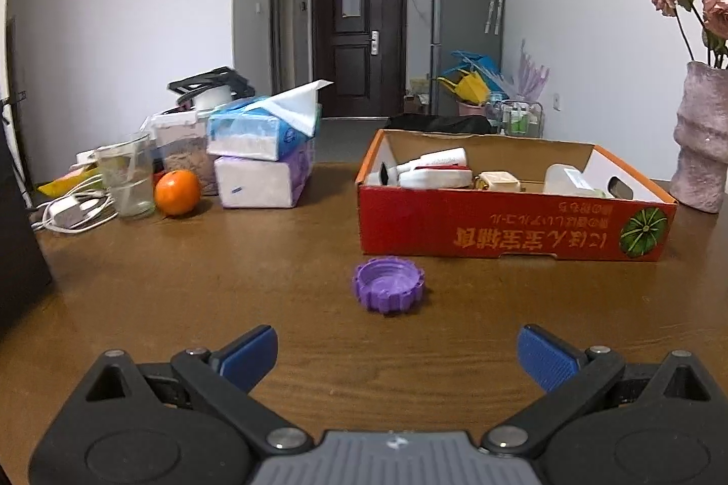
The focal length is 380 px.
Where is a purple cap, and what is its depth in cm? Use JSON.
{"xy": [390, 284], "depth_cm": 29.8}
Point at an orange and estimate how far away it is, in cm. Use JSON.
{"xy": [177, 193], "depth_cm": 41.1}
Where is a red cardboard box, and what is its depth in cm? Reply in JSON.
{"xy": [399, 220], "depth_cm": 33.4}
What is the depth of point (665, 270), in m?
0.332
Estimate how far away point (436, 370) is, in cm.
23.2
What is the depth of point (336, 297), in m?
0.300
